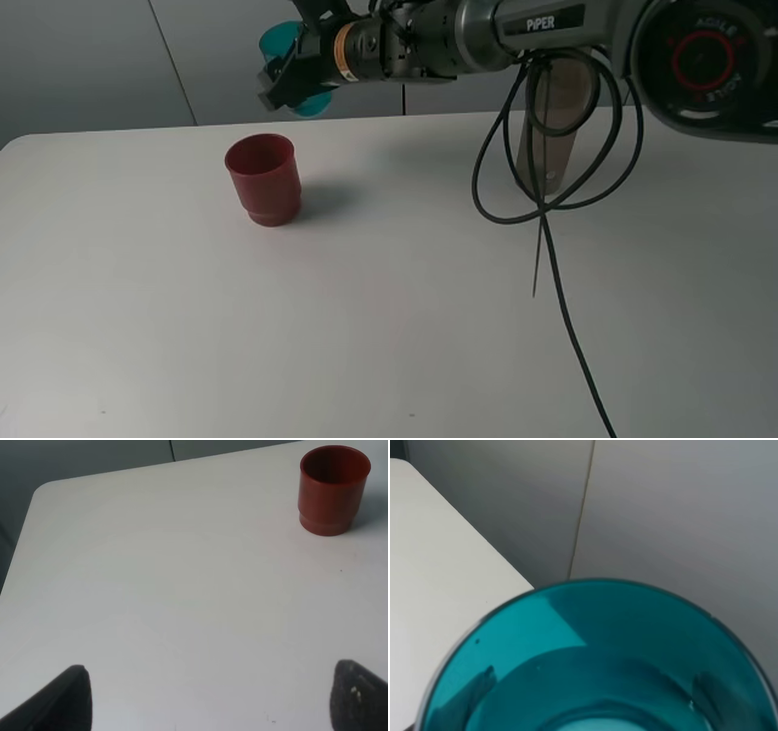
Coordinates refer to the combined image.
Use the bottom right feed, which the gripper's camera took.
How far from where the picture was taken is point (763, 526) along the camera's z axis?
28.0cm

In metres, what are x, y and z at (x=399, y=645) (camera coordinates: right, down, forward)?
(-0.146, 0.046, 0.293)

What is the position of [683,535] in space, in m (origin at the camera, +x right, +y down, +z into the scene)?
(0.088, -0.046, 0.333)

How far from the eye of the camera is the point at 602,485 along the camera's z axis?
382mm

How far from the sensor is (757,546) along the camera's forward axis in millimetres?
289

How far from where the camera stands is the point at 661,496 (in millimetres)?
334

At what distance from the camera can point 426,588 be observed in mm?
330

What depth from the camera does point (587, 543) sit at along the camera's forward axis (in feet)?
1.417

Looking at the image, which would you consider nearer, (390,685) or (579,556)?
(390,685)

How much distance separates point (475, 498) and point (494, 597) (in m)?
0.315

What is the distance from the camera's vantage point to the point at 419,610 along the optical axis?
31.4 centimetres

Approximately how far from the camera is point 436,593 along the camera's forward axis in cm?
32.8

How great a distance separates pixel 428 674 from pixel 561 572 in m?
0.242

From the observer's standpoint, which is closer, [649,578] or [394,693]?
[394,693]

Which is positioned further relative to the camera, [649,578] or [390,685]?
[649,578]

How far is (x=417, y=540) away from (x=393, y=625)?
0.102 metres

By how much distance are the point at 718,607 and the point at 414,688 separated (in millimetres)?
259
